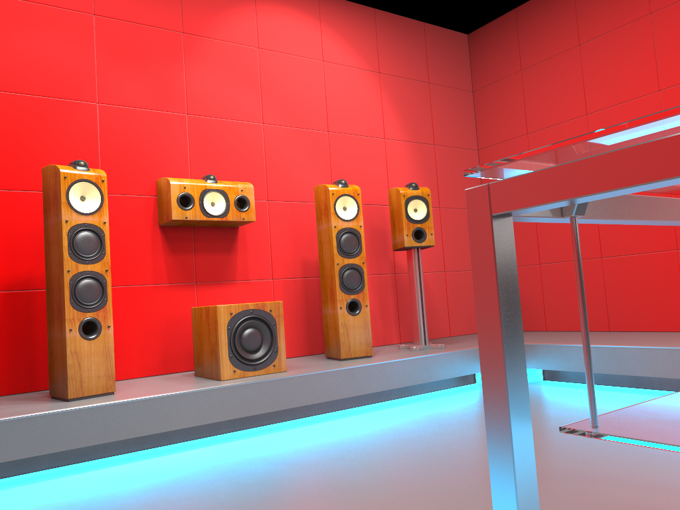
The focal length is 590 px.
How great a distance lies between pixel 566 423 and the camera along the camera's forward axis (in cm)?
252

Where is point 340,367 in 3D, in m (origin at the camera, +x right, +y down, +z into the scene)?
(0.01, 0.57, 2.98)

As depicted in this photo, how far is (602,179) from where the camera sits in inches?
14.4

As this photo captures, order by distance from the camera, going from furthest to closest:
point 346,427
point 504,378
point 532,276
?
point 532,276, point 346,427, point 504,378

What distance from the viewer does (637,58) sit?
3790 mm

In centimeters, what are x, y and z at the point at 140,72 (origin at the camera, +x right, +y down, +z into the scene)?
(-114, -104, 335)

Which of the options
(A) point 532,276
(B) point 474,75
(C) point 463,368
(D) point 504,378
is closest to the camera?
(D) point 504,378

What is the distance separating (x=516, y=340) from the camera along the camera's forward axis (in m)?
0.44

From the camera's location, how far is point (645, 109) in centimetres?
375

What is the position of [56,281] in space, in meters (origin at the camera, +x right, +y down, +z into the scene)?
(-1.24, 0.11, 2.56)

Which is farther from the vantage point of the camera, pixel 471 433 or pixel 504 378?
pixel 471 433

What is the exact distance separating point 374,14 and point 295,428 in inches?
122

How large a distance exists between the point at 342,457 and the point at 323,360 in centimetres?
123

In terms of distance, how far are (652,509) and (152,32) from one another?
3315 millimetres

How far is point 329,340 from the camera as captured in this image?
3467 mm

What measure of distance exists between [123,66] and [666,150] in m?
3.43

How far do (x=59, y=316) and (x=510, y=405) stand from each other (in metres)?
2.50

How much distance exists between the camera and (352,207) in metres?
3.45

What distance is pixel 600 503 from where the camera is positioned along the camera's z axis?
62.4 inches

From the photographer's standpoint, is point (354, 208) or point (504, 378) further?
point (354, 208)

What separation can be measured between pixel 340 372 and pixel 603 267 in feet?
6.99

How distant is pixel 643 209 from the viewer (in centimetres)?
56

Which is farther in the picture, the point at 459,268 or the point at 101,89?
the point at 459,268
